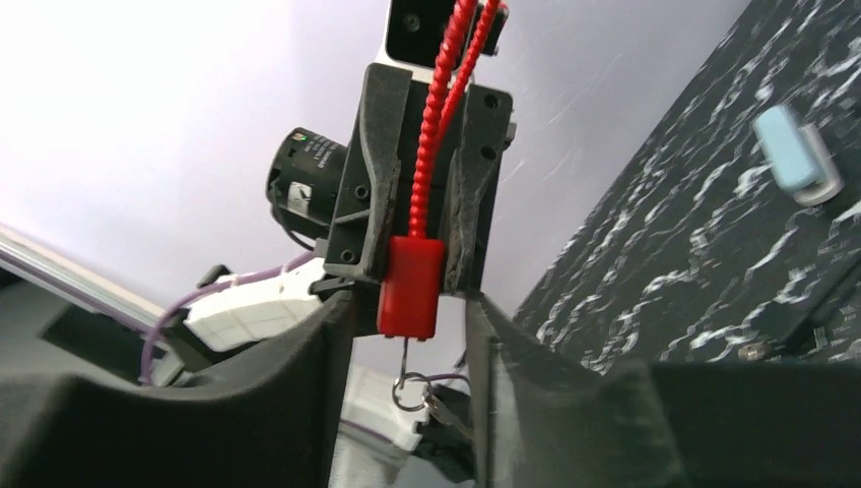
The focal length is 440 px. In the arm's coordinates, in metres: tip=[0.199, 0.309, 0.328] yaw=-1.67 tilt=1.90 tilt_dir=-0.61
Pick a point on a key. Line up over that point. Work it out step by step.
Key: pixel (441, 412)
Spot straight below the gripper: below the picture
Offset right in the picture ≈ -0.191 m
Offset up in the picture ≈ 0.279 m
Picture right, in the arm's axes = (cos(yaw), sin(yaw)) = (cos(-1.67), sin(-1.67)) = (-0.099, -0.995)
Picture up, in the arm's axes = (-sin(yaw), cos(yaw)) = (0.995, -0.099)
Move = offset right · picture right + offset up · picture up = -0.191 · (-0.099, -0.995) + 0.279 · (0.995, -0.099) = (0.297, 0.162) m
Target = tip + move = (0.199, 0.309) + (0.297, 0.162) = (0.496, 0.471) m
Distance to move = √(0.297² + 0.162²) = 0.338 m
Already lined up (within 0.02 m)? 0.338 ≥ 0.02, so no
